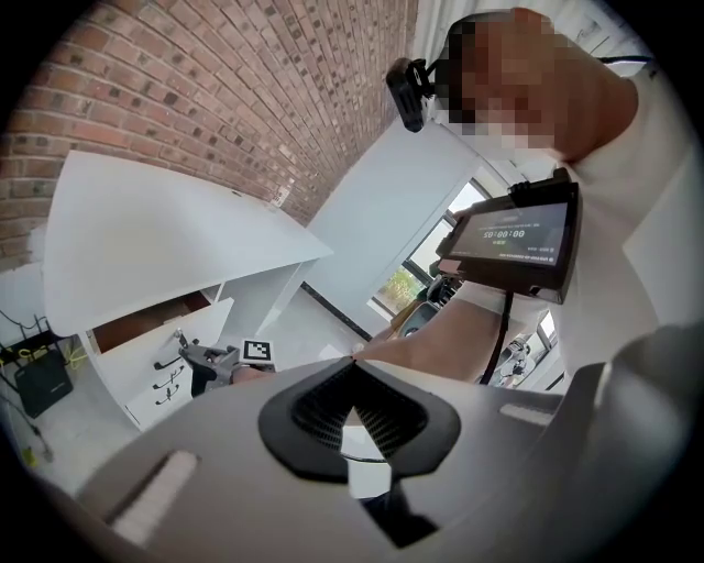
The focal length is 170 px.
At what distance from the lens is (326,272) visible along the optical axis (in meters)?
2.08

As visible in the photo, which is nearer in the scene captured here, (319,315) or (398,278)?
(319,315)

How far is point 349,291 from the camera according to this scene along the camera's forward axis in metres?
2.10

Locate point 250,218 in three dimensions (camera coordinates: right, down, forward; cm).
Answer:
(-41.9, -24.8, 59.6)

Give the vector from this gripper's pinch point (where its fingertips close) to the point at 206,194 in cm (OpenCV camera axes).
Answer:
(-56.5, -37.6, 35.8)

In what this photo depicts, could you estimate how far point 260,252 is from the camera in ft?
1.44

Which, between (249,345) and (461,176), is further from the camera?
(461,176)

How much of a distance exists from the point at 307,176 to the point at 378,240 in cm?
105.6

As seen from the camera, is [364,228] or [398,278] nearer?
[364,228]

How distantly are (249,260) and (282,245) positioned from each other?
0.25m

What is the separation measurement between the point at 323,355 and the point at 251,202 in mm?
1300

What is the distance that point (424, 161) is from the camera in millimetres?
1681

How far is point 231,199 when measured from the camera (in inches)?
24.03

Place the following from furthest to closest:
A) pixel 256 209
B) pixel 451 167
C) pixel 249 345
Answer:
1. pixel 451 167
2. pixel 256 209
3. pixel 249 345

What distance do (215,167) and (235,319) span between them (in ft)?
3.08

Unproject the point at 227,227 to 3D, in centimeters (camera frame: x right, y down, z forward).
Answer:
(-37.5, -15.4, 41.6)

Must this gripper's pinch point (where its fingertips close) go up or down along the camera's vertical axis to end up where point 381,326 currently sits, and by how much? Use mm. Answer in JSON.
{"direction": "down", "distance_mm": 578}

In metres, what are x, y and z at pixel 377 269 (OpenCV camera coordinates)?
(0.308, -0.105, 2.003)

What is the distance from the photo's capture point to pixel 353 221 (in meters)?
1.93

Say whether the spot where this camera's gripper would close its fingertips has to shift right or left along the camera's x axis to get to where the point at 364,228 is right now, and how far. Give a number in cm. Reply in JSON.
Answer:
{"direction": "right", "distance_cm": 13.6}

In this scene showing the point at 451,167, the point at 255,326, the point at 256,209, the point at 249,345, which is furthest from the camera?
the point at 451,167

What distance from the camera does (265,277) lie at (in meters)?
0.91

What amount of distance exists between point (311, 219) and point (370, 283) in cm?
107.6

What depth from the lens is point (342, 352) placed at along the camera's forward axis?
5.324 ft

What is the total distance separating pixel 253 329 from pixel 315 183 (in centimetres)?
136.3

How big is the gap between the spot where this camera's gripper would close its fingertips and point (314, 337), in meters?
1.54

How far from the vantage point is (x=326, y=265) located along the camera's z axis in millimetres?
2070
